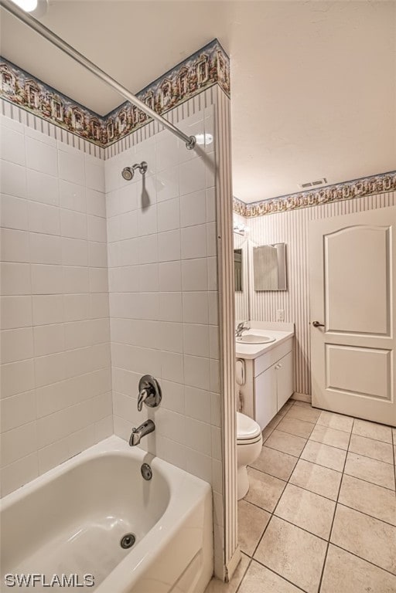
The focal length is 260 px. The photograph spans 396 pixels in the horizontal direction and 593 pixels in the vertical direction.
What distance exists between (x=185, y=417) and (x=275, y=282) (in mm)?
2131

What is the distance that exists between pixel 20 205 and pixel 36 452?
1.21 m

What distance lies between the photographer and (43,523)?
1216 mm

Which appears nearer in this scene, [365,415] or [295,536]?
[295,536]

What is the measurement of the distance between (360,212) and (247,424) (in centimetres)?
214

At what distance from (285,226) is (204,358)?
230 centimetres

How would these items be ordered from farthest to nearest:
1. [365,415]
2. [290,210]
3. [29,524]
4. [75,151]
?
[290,210] → [365,415] → [75,151] → [29,524]

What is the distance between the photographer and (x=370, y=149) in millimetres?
2002

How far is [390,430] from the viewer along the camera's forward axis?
232cm

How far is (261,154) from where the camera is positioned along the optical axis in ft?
6.63

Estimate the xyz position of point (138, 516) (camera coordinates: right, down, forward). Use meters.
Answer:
(-0.32, 1.16, 1.34)

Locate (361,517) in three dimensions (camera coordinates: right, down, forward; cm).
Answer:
(94, 127, 147)

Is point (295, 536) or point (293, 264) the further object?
point (293, 264)

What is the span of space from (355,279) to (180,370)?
2.04 meters

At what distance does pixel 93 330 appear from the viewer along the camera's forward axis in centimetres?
154

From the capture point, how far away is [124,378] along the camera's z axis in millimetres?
1558

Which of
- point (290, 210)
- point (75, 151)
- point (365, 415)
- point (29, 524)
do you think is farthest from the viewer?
point (290, 210)

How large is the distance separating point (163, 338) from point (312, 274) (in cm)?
196

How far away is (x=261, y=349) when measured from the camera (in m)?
2.09

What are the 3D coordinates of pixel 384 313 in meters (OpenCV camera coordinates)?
(1.70, 0.15, 2.33)

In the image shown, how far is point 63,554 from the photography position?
119cm

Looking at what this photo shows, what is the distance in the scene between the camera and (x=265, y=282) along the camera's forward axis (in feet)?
10.0

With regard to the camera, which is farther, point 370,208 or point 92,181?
point 370,208
